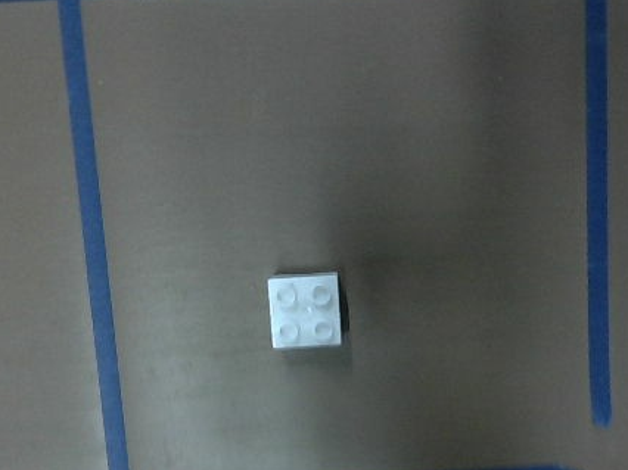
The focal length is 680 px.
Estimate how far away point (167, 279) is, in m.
0.329
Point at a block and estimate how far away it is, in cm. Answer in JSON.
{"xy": [302, 301], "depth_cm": 31.3}
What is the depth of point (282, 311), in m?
0.313
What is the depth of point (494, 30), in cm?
31.6
